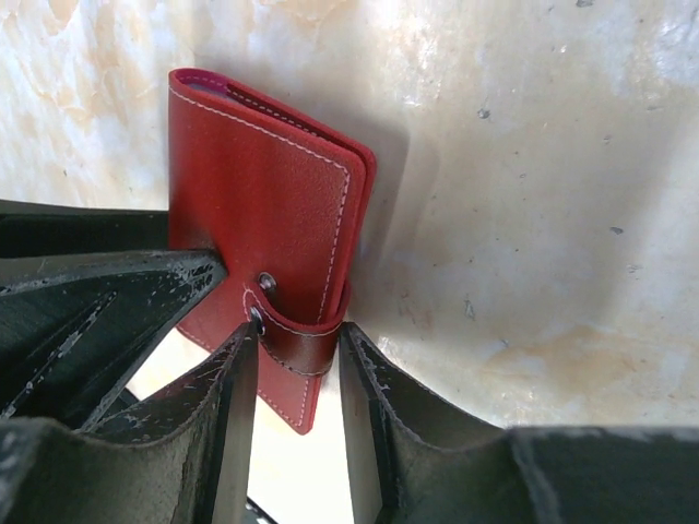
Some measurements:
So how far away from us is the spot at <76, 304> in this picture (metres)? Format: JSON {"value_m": 0.132}
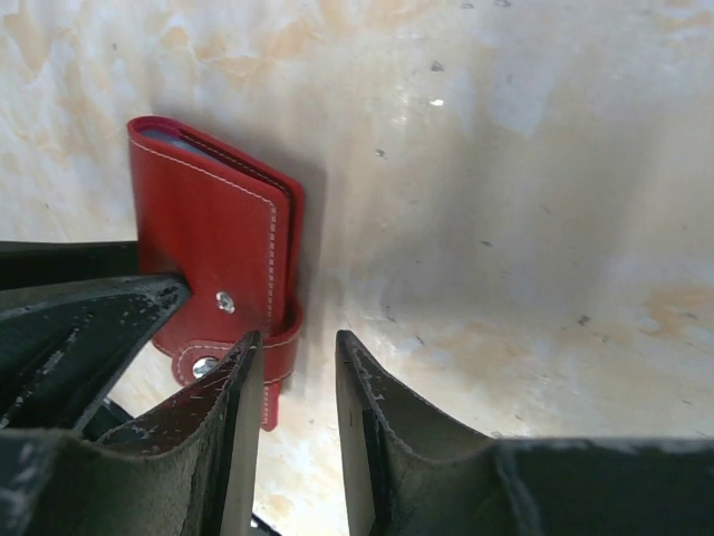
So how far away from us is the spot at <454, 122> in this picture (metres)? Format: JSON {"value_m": 0.115}
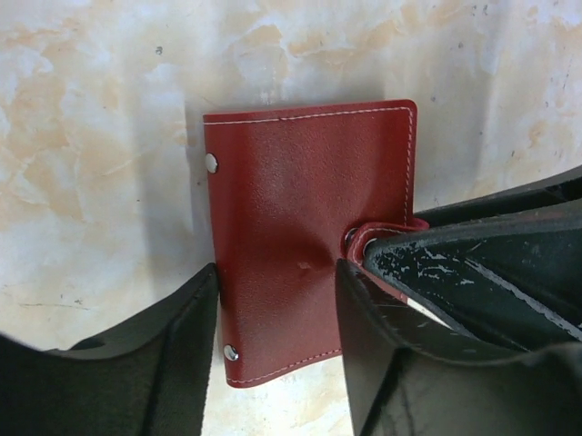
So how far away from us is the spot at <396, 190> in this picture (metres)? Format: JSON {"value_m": 0.154}
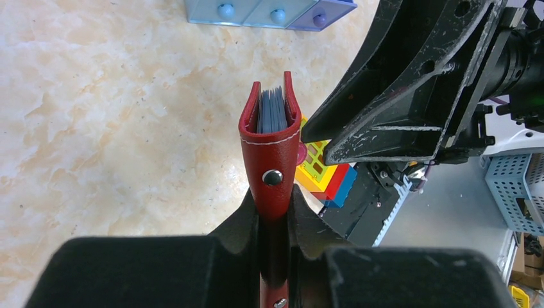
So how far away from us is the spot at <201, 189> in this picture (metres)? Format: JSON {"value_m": 0.324}
